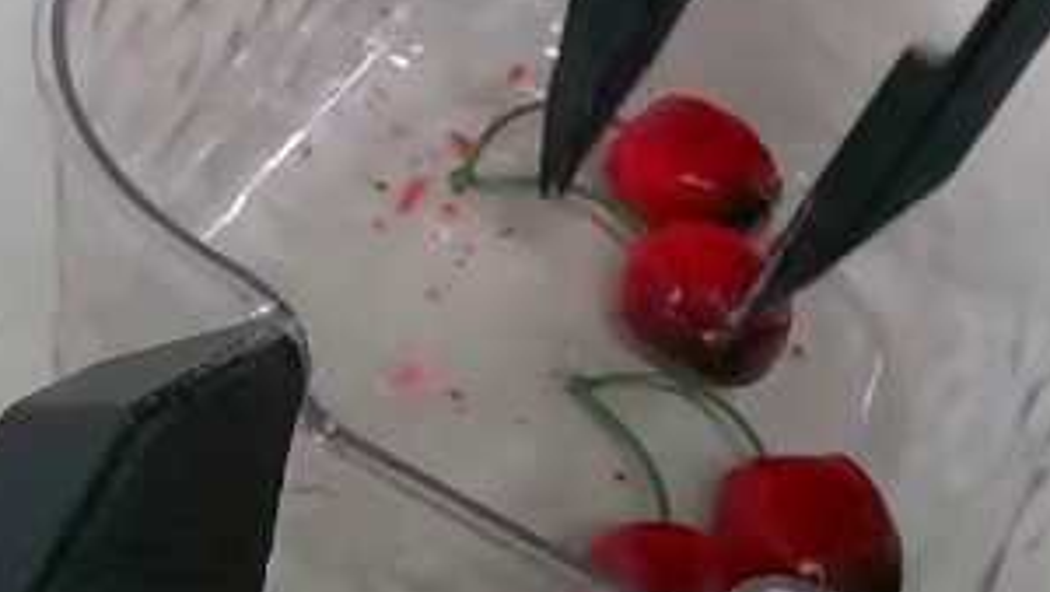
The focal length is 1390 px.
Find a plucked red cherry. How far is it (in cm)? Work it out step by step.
Pixel: (691, 159)
Edge pixels: (607, 161), (771, 161)
Size in the image = 771 - 607 = 164 px
Real size ≈ 3.1 cm
Depth = focal length × real size / size in the image = 1390 × 3.1 / 164 = 26.3 cm
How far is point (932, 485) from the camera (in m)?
0.24
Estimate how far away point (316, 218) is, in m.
0.23
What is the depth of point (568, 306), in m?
0.24
